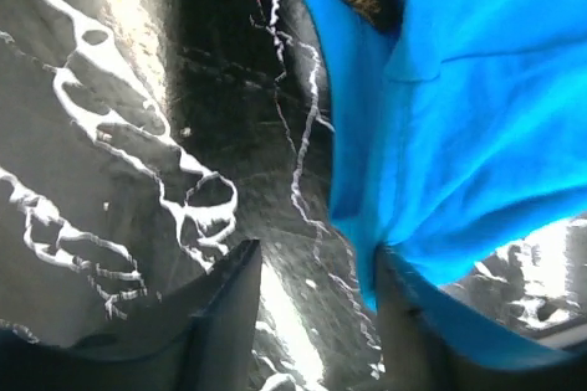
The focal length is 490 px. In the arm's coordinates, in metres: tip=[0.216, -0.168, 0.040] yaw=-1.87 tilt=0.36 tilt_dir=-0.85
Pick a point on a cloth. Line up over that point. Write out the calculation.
Cloth: at (546, 71)
Where the gripper would land: (299, 194)
Gap right in the picture: about 0.075 m
Gap up in the picture: about 0.048 m
Picture right, in the arm's axes = (cos(yaw), sin(yaw)) = (cos(-1.87), sin(-1.87)) = (-0.295, -0.956)
Picture up, in the arm's axes = (-sin(yaw), cos(yaw)) = (0.956, -0.295)
Move = gap right * picture right + gap up * picture up = 0.075 * (-0.295, -0.956) + 0.048 * (0.956, -0.295) = (0.024, -0.086) m
Goal = tip + move = (0.216, -0.168) + (0.024, -0.086) = (0.240, -0.254) m
Distance to move = sqrt(0.024^2 + (-0.086)^2) = 0.089 m
Lined up before the move (within 0.02 m)? 0.089 >= 0.02, so no
